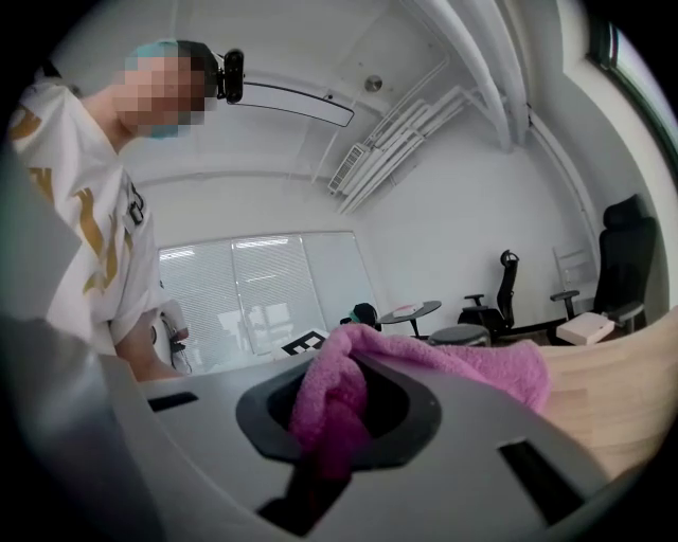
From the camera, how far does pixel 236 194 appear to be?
6.941ft

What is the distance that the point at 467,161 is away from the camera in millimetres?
1405

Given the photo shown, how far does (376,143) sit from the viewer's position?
1866mm

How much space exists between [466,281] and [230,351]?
303.7 cm

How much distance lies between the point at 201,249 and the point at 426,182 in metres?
3.208

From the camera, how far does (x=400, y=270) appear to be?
253.8cm

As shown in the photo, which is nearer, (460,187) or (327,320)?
(460,187)

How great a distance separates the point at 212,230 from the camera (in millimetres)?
1842

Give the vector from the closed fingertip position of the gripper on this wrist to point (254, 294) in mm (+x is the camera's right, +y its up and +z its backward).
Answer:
(-1161, -260, -1829)

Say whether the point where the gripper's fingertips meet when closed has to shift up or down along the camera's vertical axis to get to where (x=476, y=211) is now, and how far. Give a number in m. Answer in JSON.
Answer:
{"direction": "up", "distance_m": 0.750}

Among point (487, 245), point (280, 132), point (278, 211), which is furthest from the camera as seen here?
point (278, 211)

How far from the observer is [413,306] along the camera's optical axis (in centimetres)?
168.9

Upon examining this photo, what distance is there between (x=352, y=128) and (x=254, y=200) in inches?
72.57

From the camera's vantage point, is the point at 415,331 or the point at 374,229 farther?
the point at 374,229

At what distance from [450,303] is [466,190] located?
1453mm

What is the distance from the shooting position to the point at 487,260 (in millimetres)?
1459

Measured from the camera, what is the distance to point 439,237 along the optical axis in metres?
1.935

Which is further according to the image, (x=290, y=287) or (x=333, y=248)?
(x=333, y=248)

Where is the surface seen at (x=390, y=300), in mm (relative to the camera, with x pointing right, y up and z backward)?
(844, -527, -2805)

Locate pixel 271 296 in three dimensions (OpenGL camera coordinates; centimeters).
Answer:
(-97.0, -35.0, -203.6)

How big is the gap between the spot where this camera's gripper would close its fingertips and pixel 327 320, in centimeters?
232.5

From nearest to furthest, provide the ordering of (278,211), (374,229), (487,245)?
(487,245)
(278,211)
(374,229)

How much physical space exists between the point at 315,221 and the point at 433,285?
2144 millimetres

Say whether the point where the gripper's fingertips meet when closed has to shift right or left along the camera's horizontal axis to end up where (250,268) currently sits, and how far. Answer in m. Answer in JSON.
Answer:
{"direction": "left", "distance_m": 1.260}

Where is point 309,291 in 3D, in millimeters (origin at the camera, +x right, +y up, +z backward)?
(-498, -305, -2317)

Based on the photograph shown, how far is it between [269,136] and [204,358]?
9.892 feet

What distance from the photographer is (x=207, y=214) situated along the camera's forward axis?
1837 millimetres
